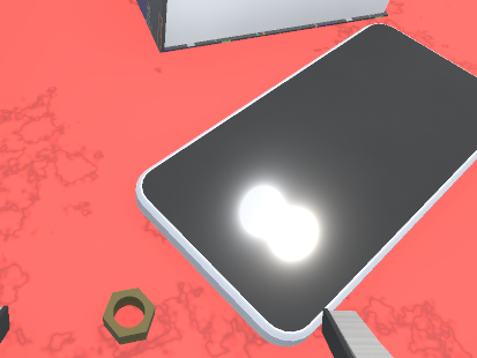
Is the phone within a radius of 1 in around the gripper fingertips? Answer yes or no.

no

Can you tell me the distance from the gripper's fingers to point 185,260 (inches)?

1.1 in

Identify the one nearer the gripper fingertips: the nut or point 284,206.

the nut

